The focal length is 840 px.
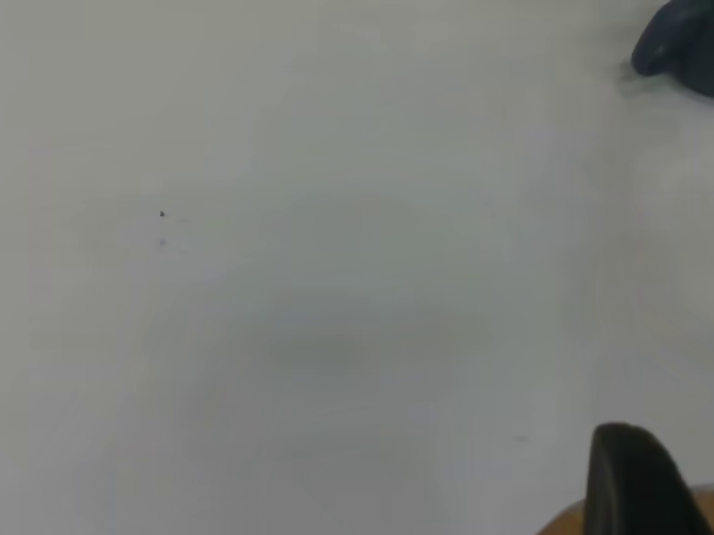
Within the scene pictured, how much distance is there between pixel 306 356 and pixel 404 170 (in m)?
0.144

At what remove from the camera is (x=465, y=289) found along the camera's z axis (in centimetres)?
51.0

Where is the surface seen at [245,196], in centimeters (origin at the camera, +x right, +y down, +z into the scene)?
(-7.2, -4.6, 54.8)

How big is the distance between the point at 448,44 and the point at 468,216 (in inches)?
5.63

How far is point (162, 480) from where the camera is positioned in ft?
1.522

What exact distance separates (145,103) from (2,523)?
0.935 feet

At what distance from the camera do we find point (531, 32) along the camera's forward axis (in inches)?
23.77

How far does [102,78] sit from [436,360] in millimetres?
309

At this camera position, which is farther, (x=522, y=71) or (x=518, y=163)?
(x=522, y=71)

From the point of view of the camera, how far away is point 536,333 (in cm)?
49.4

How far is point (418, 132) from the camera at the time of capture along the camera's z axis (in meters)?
0.567

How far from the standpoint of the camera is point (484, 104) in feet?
1.886

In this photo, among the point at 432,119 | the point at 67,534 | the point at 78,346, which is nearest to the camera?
the point at 67,534

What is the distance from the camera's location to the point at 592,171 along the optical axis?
0.546 metres

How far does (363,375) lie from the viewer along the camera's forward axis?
48.7cm

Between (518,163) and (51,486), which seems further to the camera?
(518,163)

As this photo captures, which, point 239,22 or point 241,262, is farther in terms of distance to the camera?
point 239,22

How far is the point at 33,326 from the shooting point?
51.1 centimetres

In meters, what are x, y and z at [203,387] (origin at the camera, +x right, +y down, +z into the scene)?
(-0.089, 0.070, 0.488)

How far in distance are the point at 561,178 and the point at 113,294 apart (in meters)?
0.292

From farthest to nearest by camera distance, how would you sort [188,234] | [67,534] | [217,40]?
[217,40]
[188,234]
[67,534]

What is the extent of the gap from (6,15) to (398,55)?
28.5 centimetres

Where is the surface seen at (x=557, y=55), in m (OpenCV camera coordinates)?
(0.141, -0.149, 0.593)
